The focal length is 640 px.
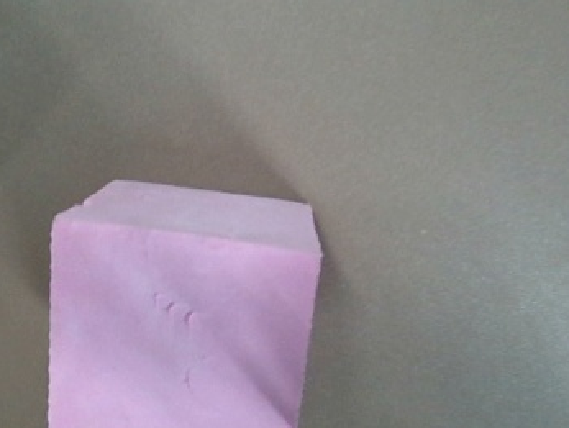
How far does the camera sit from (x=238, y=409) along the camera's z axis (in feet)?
0.495

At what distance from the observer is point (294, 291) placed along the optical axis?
14.6cm

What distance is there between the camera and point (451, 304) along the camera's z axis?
0.688 ft

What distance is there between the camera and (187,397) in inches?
5.92

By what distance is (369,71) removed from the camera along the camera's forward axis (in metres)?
0.195

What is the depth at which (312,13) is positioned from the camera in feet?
0.630

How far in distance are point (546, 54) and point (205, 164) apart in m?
0.106

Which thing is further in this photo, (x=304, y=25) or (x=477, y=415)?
(x=477, y=415)

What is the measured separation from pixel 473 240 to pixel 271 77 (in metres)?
0.081

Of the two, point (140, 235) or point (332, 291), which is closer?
point (140, 235)

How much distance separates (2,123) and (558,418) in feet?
0.681

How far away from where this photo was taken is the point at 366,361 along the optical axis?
0.214 meters

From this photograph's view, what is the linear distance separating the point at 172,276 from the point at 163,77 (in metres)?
0.077

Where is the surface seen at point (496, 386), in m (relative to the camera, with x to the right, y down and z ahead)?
(0.070, 0.057, 0.216)

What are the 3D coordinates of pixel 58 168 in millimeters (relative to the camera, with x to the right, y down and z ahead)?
(-74, -15, 201)

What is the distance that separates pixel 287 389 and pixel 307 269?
30 millimetres

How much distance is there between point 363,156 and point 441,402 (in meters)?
0.088

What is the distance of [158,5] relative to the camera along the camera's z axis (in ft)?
0.628

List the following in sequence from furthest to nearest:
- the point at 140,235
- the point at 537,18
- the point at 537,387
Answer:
the point at 537,387 → the point at 537,18 → the point at 140,235

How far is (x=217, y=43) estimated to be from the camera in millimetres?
194

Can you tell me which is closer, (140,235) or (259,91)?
(140,235)

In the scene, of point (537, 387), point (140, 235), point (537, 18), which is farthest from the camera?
point (537, 387)

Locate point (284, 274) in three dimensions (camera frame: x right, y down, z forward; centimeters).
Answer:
(0.0, 1.4, 14.5)
